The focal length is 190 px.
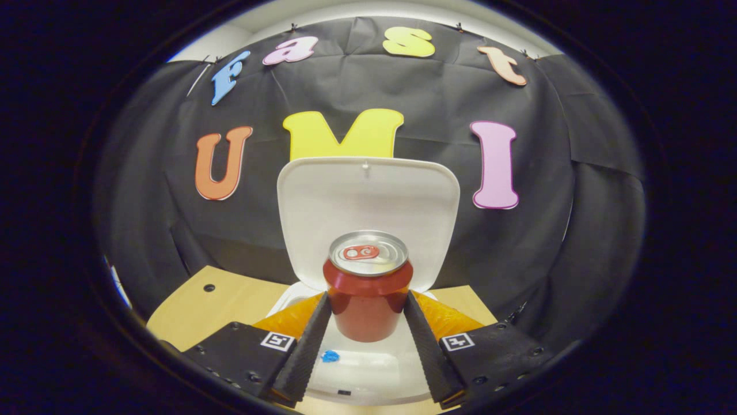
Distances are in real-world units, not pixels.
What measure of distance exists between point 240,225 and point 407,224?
59.5 centimetres

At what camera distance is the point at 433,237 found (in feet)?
0.656

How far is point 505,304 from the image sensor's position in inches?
22.08

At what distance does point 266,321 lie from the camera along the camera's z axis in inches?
3.13

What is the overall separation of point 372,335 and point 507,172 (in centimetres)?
57.1

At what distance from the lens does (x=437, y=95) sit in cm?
42.2

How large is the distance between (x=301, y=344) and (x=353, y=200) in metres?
0.154

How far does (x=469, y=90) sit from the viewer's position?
0.394 m

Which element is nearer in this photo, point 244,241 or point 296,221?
point 296,221

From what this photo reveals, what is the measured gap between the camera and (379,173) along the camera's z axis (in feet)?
0.578

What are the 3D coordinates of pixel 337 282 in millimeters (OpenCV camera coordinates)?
(-21, 49, 104)

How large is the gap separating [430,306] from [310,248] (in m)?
0.157

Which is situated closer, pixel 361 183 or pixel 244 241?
pixel 361 183

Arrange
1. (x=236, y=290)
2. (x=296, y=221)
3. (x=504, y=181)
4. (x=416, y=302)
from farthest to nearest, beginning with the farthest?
(x=236, y=290) → (x=504, y=181) → (x=296, y=221) → (x=416, y=302)

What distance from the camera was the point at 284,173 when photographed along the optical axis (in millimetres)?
176

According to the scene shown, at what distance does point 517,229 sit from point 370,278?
2.137 ft

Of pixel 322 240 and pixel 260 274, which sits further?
pixel 260 274

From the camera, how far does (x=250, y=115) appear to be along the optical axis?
1.473ft

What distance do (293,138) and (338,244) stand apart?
19.55 inches

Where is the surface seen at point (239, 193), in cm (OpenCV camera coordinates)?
(-44.8, -7.7, 50.4)

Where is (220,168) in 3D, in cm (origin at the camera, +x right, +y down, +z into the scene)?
(-54.9, -18.5, 48.3)

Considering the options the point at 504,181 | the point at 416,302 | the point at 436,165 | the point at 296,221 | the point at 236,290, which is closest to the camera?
the point at 416,302

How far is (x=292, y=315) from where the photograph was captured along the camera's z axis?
0.094 metres
